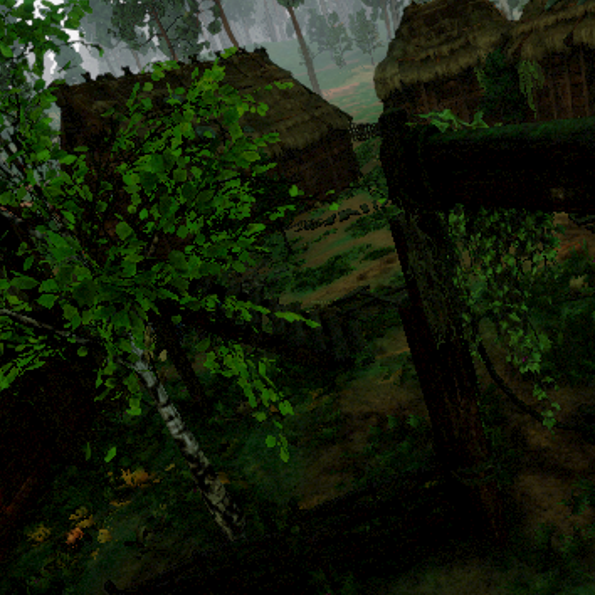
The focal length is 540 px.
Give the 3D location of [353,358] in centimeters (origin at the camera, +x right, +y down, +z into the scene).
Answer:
(90, 95, 816)

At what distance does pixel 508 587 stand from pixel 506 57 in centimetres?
2346

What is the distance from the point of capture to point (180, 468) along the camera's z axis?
7365mm

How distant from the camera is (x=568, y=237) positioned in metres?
10.5

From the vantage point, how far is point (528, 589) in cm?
399

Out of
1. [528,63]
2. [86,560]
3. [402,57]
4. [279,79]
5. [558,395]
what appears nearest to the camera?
[558,395]

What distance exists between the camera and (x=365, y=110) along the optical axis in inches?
2365

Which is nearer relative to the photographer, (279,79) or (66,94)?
(66,94)

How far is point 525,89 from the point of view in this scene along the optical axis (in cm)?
2243

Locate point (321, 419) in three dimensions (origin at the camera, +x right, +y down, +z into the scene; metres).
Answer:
(0.37, 1.66, 7.20)

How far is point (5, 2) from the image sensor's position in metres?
3.65

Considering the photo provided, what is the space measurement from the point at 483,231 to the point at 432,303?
672mm

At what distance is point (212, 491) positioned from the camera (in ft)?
18.0

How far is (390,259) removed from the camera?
13299 millimetres

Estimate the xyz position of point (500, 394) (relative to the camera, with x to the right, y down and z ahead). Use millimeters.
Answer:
(2637, 1259, 6574)

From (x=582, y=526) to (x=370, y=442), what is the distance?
272 cm

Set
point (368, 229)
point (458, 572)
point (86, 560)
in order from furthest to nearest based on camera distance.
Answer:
point (368, 229) → point (86, 560) → point (458, 572)

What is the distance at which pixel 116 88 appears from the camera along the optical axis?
80.1 ft

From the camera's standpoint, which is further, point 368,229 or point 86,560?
point 368,229

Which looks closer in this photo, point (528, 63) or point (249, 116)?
point (528, 63)

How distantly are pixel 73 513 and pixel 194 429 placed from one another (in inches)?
70.9

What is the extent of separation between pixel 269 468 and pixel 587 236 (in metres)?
7.90

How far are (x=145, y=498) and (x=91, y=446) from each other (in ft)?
7.82
